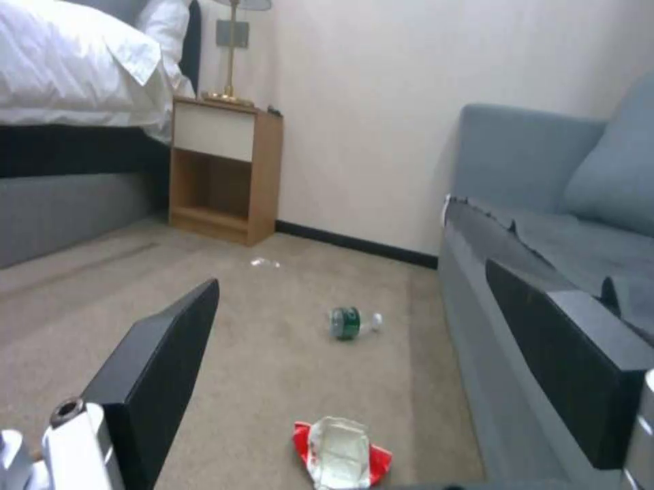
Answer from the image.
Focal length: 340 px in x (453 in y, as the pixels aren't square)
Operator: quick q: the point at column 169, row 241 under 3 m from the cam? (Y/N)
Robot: Y
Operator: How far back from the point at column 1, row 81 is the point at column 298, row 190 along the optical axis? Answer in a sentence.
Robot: Behind the point at column 1, row 81, at a greater camera distance, sits the point at column 298, row 190, by 0.88 m.
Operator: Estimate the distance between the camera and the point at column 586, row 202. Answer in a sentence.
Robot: From where the picture was taken, the point at column 586, row 202 is about 1.07 m away.
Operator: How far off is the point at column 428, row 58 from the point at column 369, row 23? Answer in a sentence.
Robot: From the point at column 369, row 23 to the point at column 428, row 58 it is 0.29 m.
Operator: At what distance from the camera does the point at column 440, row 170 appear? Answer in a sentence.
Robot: From the look of it, the point at column 440, row 170 is 1.55 m from the camera.
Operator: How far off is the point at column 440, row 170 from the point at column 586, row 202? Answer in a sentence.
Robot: A string stretched from the point at column 586, row 202 to the point at column 440, row 170 would measure 0.59 m.
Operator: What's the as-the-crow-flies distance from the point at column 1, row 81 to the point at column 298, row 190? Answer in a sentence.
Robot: distance from the point at column 1, row 81 to the point at column 298, row 190 is roughly 1.11 m
